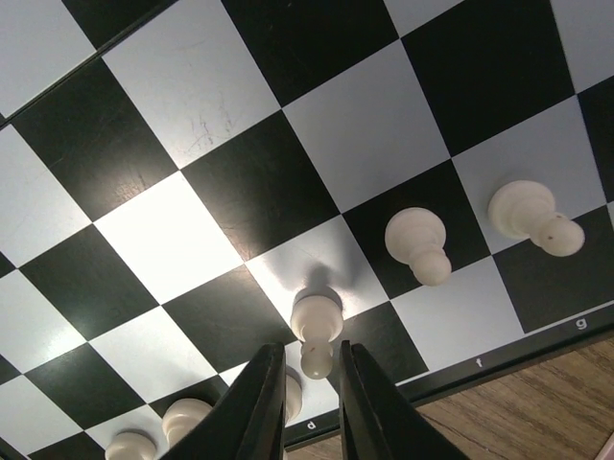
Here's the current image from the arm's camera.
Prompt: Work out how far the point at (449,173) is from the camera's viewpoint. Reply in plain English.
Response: Estimated at 9.6 cm.

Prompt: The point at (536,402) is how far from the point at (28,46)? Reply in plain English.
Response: Looks like 20.4 cm.

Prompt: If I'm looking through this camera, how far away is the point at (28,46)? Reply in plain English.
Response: About 8.8 cm.

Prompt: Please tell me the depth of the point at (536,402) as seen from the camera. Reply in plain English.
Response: The point at (536,402) sits about 14.8 cm away.

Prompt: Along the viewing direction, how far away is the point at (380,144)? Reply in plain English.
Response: Around 9.4 cm.

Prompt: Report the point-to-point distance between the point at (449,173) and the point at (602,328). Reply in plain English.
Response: Approximately 7.2 cm.

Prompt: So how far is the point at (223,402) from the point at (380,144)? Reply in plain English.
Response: Roughly 6.8 cm in a straight line.

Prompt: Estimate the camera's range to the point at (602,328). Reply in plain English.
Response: It's 11.4 cm away.

